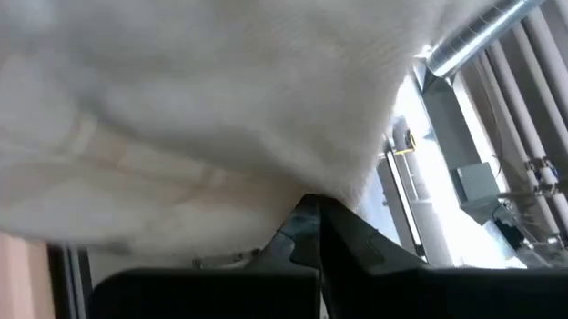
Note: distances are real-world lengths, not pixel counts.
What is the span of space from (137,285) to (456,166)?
321.0 cm

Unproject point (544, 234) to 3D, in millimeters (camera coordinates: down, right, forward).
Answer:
(597, 2086, 2313)

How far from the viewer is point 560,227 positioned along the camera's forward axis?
7.148 feet

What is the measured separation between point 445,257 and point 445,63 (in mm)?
2248

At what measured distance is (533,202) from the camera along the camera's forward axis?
7.665ft

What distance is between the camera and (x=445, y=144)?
279.3 centimetres

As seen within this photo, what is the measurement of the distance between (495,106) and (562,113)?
0.523 meters

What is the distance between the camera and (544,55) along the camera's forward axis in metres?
1.978

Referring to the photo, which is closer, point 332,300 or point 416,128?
point 332,300

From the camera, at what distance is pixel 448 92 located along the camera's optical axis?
2.882 m

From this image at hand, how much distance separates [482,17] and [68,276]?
2.531 m

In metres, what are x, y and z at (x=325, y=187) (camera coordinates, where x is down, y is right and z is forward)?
(0.010, 0.015, 0.110)

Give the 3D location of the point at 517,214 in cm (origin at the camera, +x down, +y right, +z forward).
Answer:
(47.5, 203.3, 251.8)

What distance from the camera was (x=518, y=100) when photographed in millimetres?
2238

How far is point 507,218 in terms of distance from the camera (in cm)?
253.3

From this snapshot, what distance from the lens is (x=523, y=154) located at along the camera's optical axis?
7.619 feet

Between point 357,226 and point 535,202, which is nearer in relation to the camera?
point 357,226

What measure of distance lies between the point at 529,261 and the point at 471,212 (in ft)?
1.824

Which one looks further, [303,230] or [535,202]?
[535,202]

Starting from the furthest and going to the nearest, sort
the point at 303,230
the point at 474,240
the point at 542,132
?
the point at 474,240
the point at 542,132
the point at 303,230

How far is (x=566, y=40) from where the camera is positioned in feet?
6.005

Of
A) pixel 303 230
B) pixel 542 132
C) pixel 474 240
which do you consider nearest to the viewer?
pixel 303 230

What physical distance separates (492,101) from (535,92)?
1.261 ft
